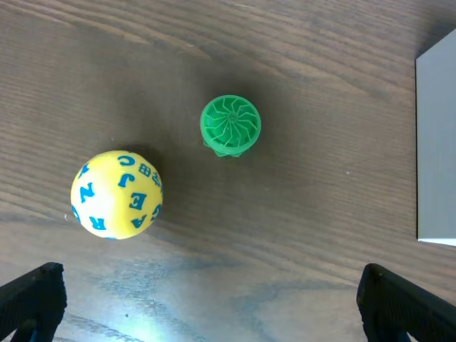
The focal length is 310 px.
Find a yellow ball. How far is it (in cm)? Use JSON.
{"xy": [117, 185], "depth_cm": 20.4}
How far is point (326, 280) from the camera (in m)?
0.264
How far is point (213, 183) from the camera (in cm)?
27.4
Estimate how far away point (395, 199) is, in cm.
28.5
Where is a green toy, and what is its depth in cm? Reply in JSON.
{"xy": [231, 126], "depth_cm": 25.6}
